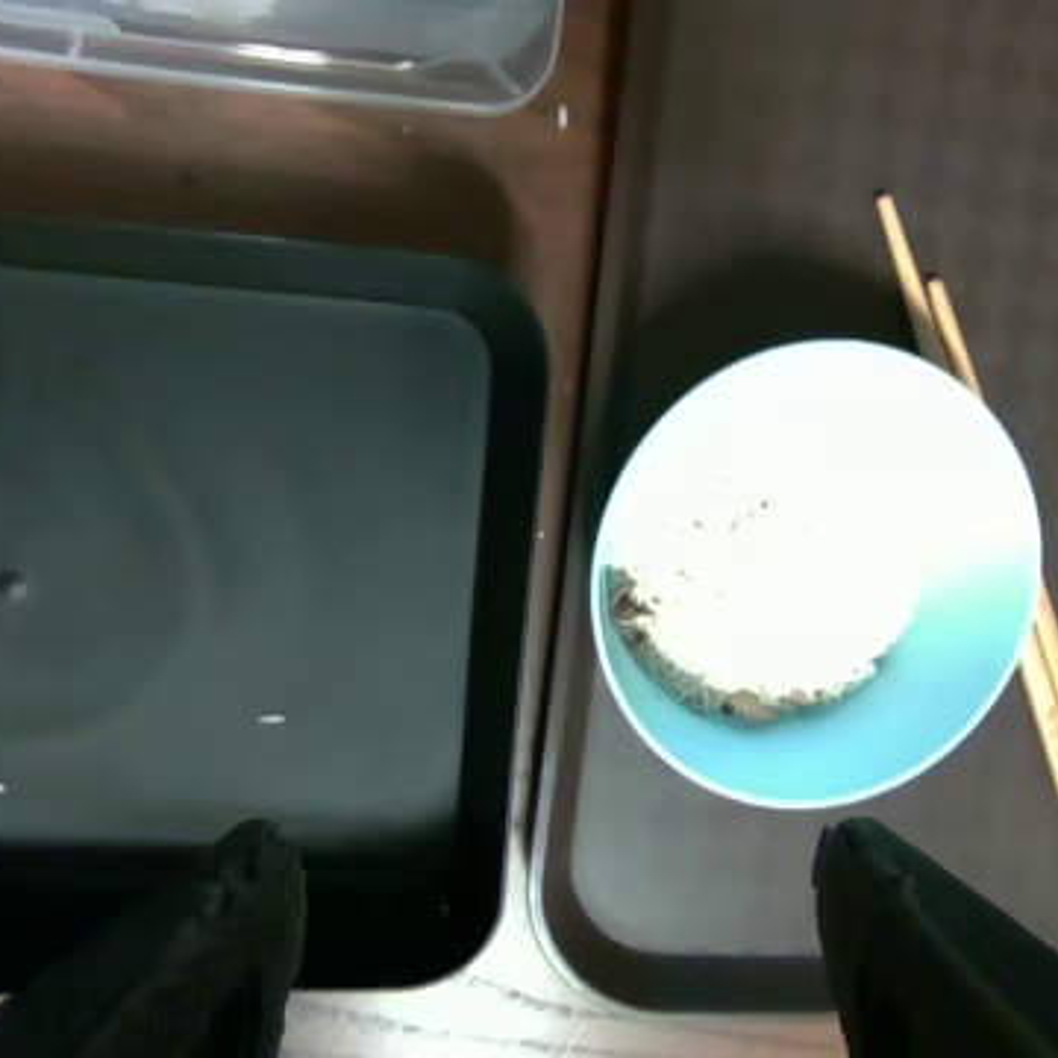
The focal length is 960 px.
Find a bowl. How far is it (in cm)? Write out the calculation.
Position in the image: (847, 409)
Opposite edges: (708, 788), (922, 360)
Apparent span = √((922 - 708)² + (788 - 360)²) = 479 px
True span ≈ 12.0 cm
Depth = focal length · true span / apparent span = 960 · 12.0 / 479 = 24.1 cm
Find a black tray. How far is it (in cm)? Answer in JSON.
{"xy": [63, 501], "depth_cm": 25.3}
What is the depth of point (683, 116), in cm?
26.2
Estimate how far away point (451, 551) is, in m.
0.271
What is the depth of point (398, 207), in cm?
25.5
